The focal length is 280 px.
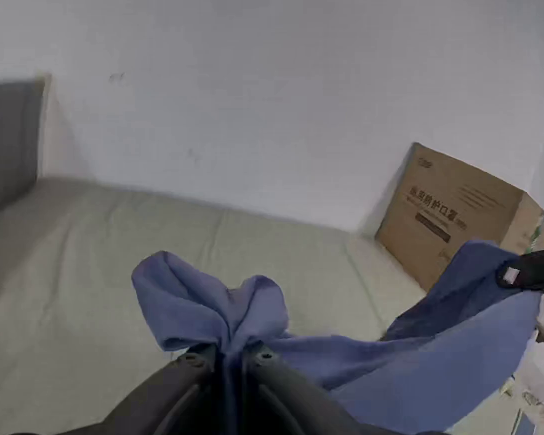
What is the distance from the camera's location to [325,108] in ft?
3.443

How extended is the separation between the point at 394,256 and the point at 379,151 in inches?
18.34

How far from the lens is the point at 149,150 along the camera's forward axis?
94.2 centimetres

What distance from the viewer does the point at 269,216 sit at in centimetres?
115.5

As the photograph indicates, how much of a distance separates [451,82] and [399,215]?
2.329ft

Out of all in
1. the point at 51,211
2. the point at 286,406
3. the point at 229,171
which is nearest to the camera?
the point at 286,406

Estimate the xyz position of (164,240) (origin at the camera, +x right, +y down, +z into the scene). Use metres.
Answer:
(-0.288, 0.061, 0.728)

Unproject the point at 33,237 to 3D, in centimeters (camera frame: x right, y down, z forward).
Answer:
(-57.4, 4.5, 52.2)

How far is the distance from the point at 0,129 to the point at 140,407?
0.853 metres

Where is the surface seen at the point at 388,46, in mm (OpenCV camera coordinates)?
(502, -696, 993)

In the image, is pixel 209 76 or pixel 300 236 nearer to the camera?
pixel 209 76

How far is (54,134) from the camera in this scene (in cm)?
80.6

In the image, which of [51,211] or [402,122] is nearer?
[51,211]

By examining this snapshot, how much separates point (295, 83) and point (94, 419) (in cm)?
109.5

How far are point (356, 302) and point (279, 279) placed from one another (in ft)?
0.754

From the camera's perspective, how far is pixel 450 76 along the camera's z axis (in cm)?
110.3

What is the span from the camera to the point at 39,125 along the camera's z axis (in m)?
0.716

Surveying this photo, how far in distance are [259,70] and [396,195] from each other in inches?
32.98

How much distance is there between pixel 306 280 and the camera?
0.780m

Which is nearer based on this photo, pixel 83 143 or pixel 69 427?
pixel 69 427

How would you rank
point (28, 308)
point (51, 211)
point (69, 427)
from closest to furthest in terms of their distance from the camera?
point (69, 427), point (28, 308), point (51, 211)

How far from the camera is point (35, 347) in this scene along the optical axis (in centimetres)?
30.3

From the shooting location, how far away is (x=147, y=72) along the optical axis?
0.828 meters
